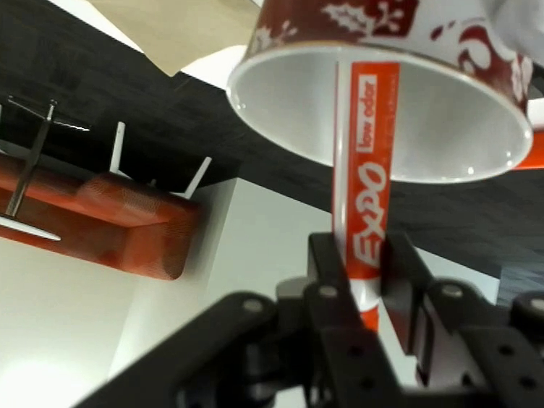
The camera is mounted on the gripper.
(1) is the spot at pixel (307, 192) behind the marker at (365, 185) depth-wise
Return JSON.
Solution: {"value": true}
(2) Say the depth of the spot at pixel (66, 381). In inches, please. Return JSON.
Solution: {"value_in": 215.8}
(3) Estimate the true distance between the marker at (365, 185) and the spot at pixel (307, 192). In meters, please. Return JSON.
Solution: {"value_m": 4.418}
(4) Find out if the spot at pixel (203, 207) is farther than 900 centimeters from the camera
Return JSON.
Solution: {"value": false}
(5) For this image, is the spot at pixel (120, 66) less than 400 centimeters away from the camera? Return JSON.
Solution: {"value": true}
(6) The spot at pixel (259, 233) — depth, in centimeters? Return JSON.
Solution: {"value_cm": 460.7}
